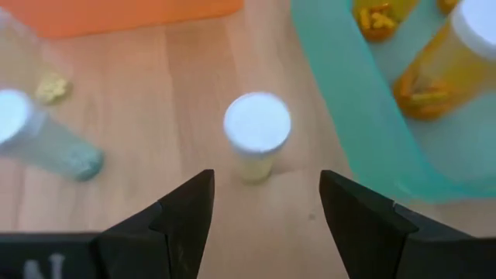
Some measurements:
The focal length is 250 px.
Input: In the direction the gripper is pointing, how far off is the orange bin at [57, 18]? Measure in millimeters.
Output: 100 millimeters
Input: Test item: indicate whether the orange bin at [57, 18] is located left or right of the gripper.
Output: left
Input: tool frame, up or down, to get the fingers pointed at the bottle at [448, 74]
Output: up
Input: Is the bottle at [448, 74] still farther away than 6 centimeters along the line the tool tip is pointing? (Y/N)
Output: N
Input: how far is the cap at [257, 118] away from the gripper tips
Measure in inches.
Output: 1.2 inches
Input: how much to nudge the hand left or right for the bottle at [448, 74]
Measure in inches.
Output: right 3.7 inches
